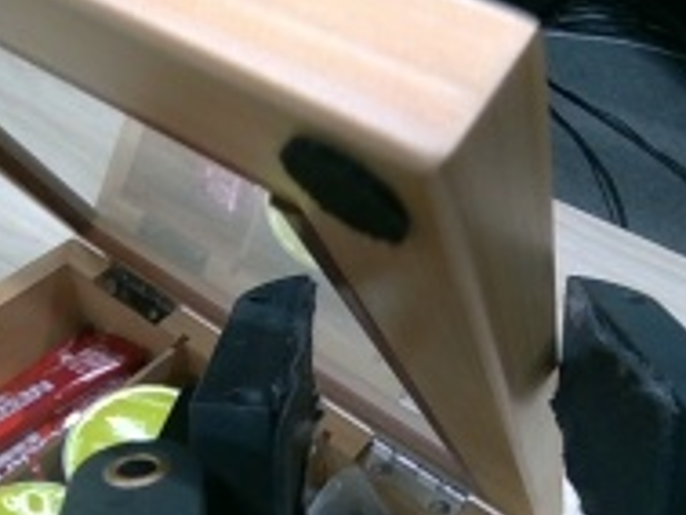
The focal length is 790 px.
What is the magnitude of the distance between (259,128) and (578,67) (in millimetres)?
1998

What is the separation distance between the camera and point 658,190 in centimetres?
156.7

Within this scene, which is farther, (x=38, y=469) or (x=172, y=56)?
(x=38, y=469)

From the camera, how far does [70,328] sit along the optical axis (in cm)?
34.8

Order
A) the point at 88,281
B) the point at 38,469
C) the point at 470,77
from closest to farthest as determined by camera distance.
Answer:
the point at 470,77 → the point at 38,469 → the point at 88,281

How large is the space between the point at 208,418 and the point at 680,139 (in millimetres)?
1812

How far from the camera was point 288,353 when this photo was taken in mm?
80

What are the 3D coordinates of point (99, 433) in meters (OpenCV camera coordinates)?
(-0.082, 0.060, 0.267)

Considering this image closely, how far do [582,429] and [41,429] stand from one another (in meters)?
0.255

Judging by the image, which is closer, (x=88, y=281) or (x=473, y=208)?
(x=473, y=208)

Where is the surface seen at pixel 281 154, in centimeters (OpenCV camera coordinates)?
(-0.5, -0.8, 6.4)

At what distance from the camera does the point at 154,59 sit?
0.064m

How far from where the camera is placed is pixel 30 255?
442 mm

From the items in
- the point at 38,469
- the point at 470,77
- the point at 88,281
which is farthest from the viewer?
the point at 88,281

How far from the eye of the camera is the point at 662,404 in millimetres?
70

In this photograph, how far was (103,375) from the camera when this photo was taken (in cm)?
31.3

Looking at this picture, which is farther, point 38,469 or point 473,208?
point 38,469

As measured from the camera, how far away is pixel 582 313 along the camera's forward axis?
0.090 m

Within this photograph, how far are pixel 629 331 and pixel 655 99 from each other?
190.9cm

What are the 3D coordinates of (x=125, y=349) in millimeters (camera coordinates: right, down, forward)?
(-89, 38, 325)

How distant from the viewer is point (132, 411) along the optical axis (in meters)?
0.276

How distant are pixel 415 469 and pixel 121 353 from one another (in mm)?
133
